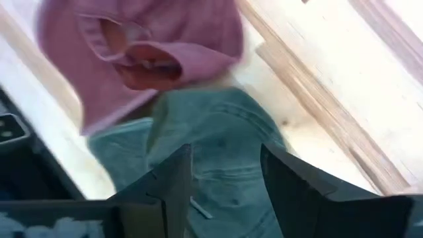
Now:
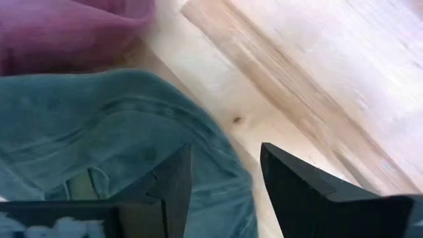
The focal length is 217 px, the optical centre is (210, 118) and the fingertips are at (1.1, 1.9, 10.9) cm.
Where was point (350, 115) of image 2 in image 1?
[361, 125]
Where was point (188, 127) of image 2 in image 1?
[255, 125]
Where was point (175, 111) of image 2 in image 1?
[248, 114]
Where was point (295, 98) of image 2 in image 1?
[325, 111]
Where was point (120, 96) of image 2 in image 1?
[218, 103]
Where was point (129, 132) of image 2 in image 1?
[213, 125]
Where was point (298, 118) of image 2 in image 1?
[326, 124]
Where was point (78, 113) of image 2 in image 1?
[191, 112]
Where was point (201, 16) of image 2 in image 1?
[269, 56]
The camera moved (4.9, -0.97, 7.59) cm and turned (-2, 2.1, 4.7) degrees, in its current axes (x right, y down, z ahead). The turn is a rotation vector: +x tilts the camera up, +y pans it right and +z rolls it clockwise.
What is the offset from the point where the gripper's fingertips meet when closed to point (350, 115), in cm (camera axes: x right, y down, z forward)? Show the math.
In image 1: (361, 125)
Lens distortion: small
Without the rotation = (361, 125) rotated by (2, -2.1, -4.7) degrees = (349, 106)
Shift in y = 106 - 115 = -9 px, too small to triangulate
Estimated depth ≈ 12.3 cm
Right of the camera ≈ 8.1 cm
Down from the camera ≈ -0.2 cm
From the fingertips = (right, down, depth) - fingertips = (8.1, -0.2, 12.3) - (1.1, 1.9, 10.9) = (7.0, -2.1, 1.4) cm
Would the fingertips close on that exact spot? no
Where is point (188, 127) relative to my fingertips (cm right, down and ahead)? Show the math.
In image 1: (255, 125)
Lens distortion: small
Without the rotation = (255, 125) rotated by (2, -2.1, -4.7) degrees = (247, 114)
Shift in x = 247 - 188 = 59 px
Pixels from centre = 247 - 210 = 37 px
Depth = (focal length × move right - pixels from centre × move ahead) / shift = (217 × 4.9 - 37 × 7.59) / 59 = (1063.3 - 280.83) / 59 = 782.47 / 59 = 13.3 cm
Right of the camera = (x - centre x) × depth / focal length = (188 - 210) × 13.3 / 217 = -1.3 cm
Down from the camera = (y - centre y) × depth / focal length = (127 - 118) × 13.3 / 217 = 0.6 cm
From the fingertips = (right, down, depth) - fingertips = (-1.3, 0.6, 13.3) - (1.1, 1.9, 10.9) = (-2.4, -1.3, 2.4) cm
Would the fingertips close on that exact spot? no
